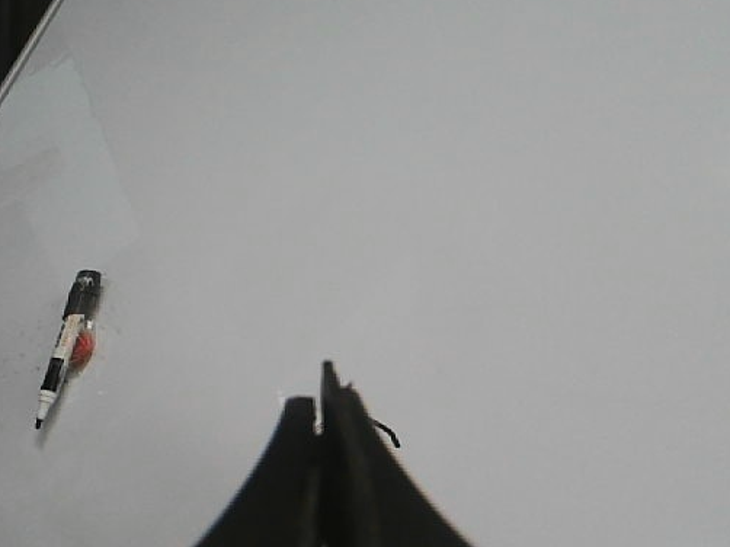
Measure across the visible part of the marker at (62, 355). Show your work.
True size ≈ 13.9 cm
Opposite edges: (39, 427), (91, 271)
Size in pixels = √((91 - 39)² + (427 - 271)²) = 164 px
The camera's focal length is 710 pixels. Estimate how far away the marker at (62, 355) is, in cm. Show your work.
Depth = focal length × true size / size in pixels = 710 × 13.9 / 164 = 60.2 cm
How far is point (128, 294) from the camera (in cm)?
63.8
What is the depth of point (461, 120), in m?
0.534
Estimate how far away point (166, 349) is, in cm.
58.9
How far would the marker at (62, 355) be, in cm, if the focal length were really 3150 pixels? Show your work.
Depth = focal length × true size / size in pixels = 3150 × 13.9 / 164 = 267.0 cm
